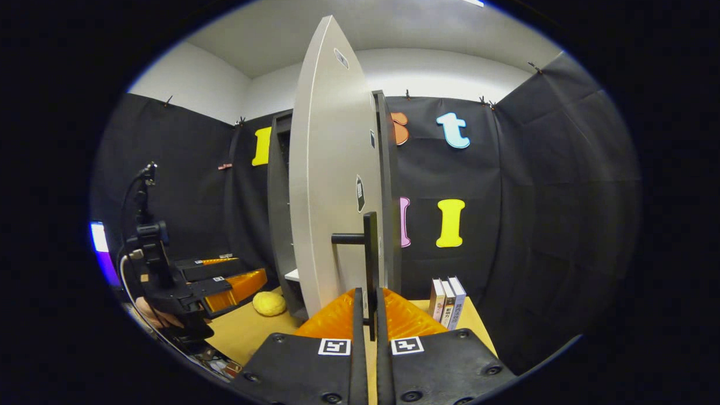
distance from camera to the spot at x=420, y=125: 913 mm
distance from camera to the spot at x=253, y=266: 979 mm
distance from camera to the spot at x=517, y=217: 724 mm
